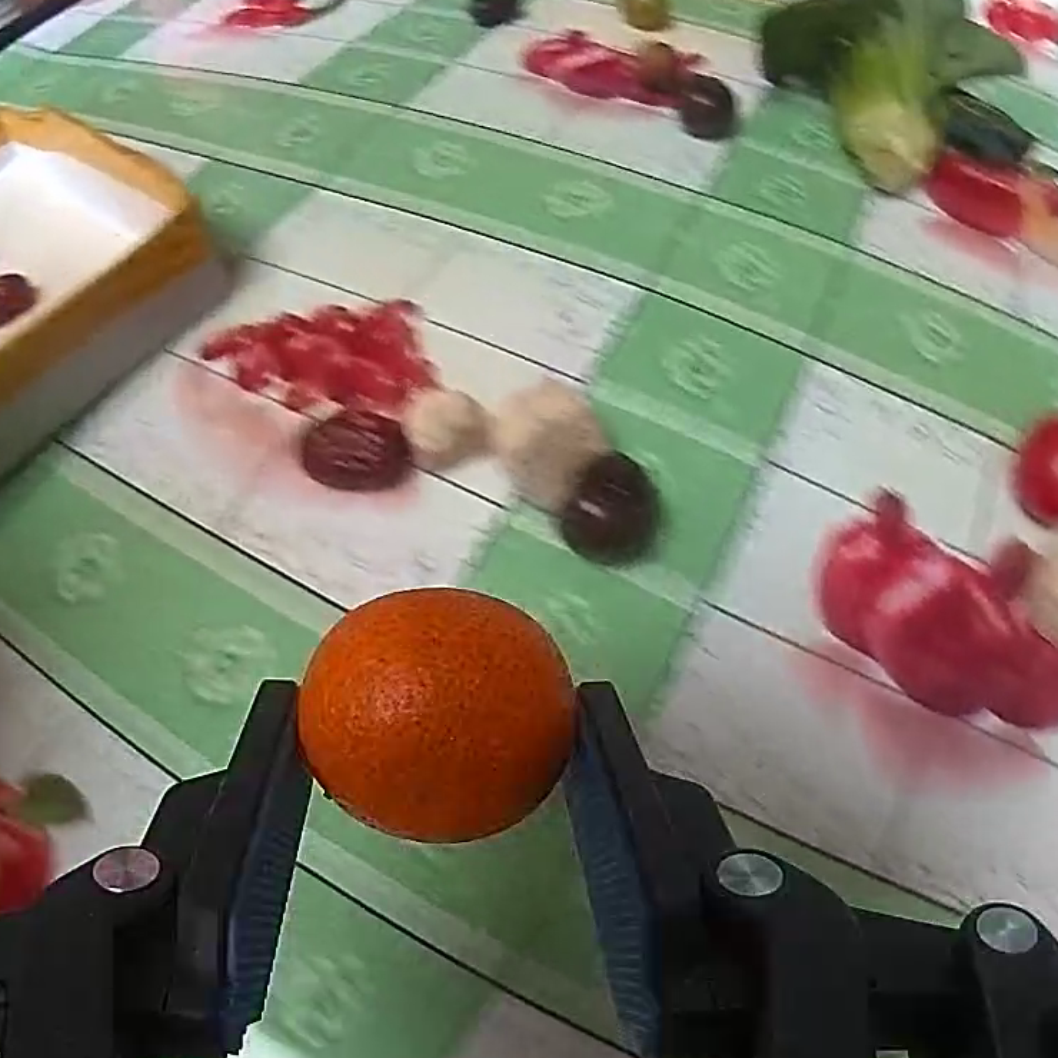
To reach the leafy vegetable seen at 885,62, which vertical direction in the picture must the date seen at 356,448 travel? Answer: Up
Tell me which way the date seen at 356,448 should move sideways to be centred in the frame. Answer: Right
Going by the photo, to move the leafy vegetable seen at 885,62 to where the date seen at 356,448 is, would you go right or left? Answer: Left
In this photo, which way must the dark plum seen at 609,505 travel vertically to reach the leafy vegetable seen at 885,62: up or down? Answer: Up
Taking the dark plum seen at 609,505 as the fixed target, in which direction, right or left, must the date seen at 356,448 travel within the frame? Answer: Right
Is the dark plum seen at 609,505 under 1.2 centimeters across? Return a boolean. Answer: False
